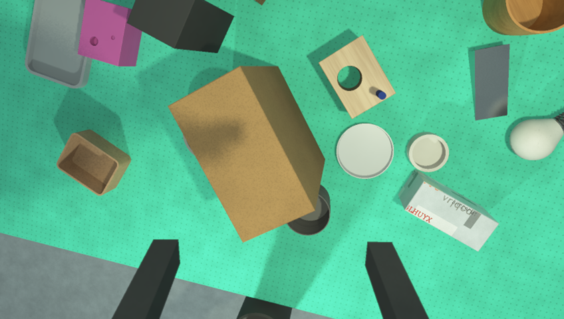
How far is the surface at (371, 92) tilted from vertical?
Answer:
Around 90 deg.
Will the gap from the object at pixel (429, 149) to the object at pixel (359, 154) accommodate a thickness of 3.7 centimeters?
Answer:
No.
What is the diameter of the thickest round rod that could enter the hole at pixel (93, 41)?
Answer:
Around 1.3 centimeters.
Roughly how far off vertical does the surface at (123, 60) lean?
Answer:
Around 0 deg.
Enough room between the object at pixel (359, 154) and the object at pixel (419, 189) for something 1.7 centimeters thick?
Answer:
Yes.
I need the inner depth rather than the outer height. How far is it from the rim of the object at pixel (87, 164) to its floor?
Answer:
Around 3.5 centimeters.
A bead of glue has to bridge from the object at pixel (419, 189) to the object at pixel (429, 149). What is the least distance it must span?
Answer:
Around 0.4 centimeters.
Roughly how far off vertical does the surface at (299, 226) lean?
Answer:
Around 2 deg.
